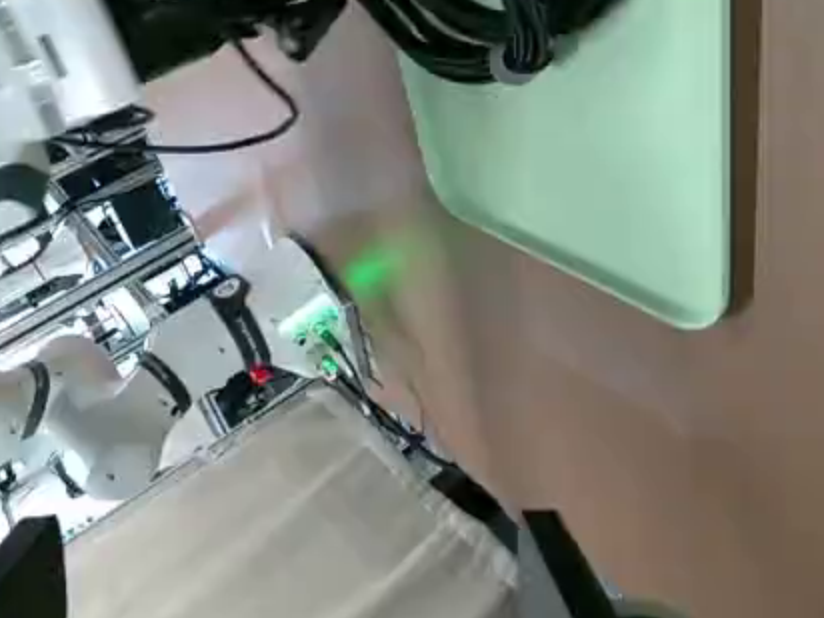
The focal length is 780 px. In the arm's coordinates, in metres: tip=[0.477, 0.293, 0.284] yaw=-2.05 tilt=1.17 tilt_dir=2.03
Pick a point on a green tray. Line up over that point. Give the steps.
Green tray: pixel (593, 167)
Where the gripper would land: right of the image
Error right in the image ≈ -0.125 m
Error up in the image ≈ -0.201 m
Image right, in the arm's axes = (cos(yaw), sin(yaw)) = (cos(-2.05), sin(-2.05)) = (-0.461, -0.887)
Image up, in the arm's axes = (-sin(yaw), cos(yaw)) = (0.887, -0.461)
Move = error right × image right + error up × image up = -0.125 × (-0.461, -0.887) + (-0.201) × (0.887, -0.461) = (-0.121, 0.204) m
Goal = tip + move = (0.477, 0.293) + (-0.121, 0.204) = (0.356, 0.497) m
Distance to move = √((-0.121)² + 0.204²) = 0.237 m
Lined up before moving (within 0.02 m)? 0.237 ≥ 0.02, so no
